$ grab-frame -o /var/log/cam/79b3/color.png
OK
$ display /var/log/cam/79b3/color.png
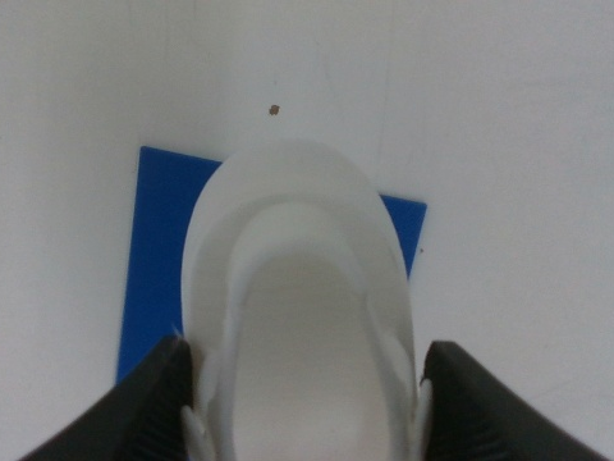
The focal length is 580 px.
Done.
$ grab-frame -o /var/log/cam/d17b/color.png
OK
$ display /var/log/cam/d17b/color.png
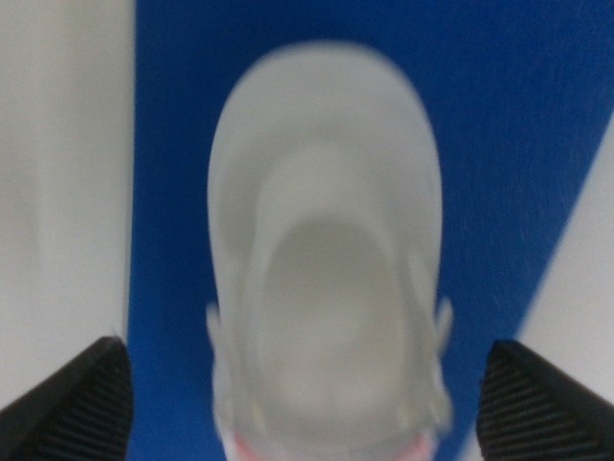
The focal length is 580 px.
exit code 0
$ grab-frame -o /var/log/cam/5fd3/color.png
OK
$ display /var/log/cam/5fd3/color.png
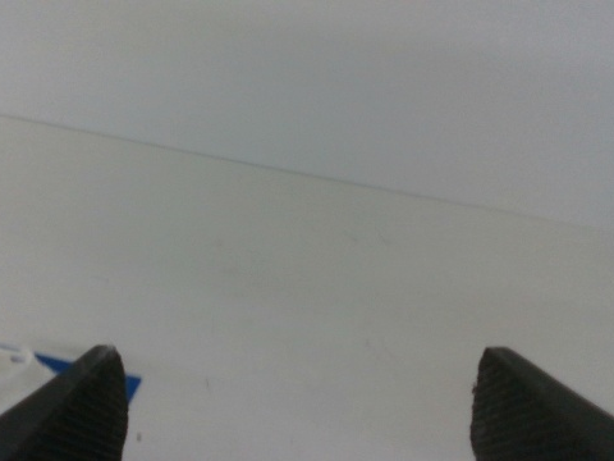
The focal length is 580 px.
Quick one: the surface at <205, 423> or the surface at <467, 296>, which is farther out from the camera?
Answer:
surface at <467, 296>
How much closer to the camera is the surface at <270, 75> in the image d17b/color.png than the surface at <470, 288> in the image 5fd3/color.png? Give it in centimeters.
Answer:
39.9
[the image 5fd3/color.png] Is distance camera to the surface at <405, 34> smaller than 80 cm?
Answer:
Yes
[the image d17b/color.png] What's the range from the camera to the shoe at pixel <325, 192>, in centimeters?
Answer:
13.3
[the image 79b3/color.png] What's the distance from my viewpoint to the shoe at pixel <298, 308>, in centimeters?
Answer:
12.4
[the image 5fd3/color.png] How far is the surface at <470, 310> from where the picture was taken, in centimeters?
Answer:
50.1
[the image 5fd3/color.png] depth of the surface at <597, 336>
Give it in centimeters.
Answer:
49.5
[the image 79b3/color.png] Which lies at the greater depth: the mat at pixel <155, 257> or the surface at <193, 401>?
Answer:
mat at pixel <155, 257>
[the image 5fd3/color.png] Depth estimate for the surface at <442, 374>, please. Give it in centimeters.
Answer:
44.3
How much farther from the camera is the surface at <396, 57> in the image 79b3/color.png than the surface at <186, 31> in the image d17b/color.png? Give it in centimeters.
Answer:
7.4
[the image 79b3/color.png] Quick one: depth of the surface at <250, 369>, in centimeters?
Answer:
11.9
